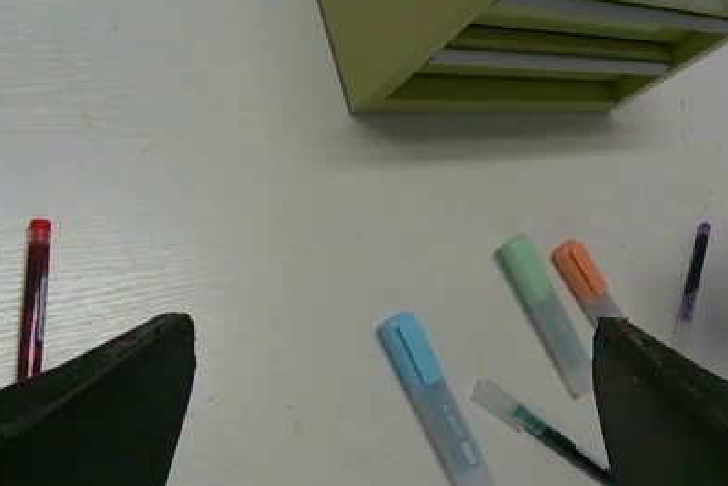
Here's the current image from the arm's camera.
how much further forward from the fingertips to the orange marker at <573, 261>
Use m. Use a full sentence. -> Along where the gripper points, the separation between its tips and the orange marker at <573, 261> is 0.246 m.
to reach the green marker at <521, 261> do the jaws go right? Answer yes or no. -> yes
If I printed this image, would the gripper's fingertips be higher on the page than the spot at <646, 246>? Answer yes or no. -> No.
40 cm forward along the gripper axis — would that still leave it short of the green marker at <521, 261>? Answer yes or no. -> no
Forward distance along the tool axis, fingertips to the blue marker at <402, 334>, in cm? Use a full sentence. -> Projected onto the approach axis, the distance from the fingertips to the blue marker at <402, 334> comes to 14.7 cm.
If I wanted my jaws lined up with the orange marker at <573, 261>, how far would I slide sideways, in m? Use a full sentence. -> Lining my fingers up with the orange marker at <573, 261> takes a sideways move of 0.118 m right.
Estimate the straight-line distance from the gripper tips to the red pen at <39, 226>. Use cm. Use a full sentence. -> The straight-line distance between the gripper tips and the red pen at <39, 226> is 25.6 cm.
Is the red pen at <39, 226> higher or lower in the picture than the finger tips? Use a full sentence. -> In the picture, the red pen at <39, 226> appears higher than the finger tips.
